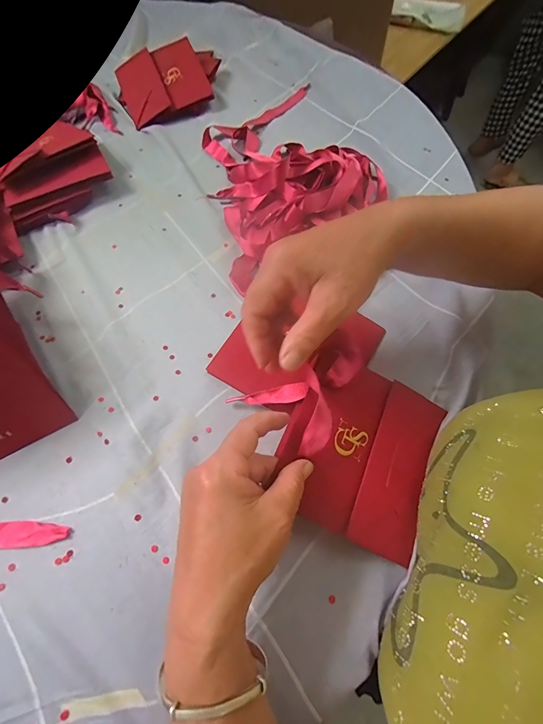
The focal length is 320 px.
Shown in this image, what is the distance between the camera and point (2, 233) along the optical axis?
1.318 feet

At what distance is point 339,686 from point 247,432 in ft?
0.631

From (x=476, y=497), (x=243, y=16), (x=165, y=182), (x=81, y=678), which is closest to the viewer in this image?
(x=476, y=497)

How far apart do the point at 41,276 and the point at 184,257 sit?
0.597 ft

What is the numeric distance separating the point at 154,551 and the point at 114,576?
0.118 feet

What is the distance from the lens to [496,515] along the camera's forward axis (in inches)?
7.74

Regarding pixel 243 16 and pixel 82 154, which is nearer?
pixel 82 154

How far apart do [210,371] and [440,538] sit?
9.41 inches

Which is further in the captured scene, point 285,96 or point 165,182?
point 285,96

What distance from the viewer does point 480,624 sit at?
18.6 centimetres

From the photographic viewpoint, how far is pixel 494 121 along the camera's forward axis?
1.701m

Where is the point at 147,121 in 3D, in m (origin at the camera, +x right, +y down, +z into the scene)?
(-0.208, -0.401, 0.533)

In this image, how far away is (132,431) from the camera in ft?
1.004

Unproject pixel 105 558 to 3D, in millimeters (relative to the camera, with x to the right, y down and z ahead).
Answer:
(-138, 163, 264)

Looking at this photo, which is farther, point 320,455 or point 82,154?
point 82,154

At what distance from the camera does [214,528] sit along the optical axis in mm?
178

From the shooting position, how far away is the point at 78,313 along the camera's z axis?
0.376 meters

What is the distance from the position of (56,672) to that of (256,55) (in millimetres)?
918

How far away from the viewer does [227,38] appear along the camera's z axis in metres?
0.655

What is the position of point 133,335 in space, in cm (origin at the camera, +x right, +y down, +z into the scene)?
(-15.4, -3.0, 35.7)

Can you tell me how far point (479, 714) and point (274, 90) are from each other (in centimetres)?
78.5

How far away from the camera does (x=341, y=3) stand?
1135 millimetres

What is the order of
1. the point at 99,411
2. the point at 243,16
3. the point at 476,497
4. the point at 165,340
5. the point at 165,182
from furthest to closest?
the point at 243,16, the point at 165,182, the point at 165,340, the point at 99,411, the point at 476,497
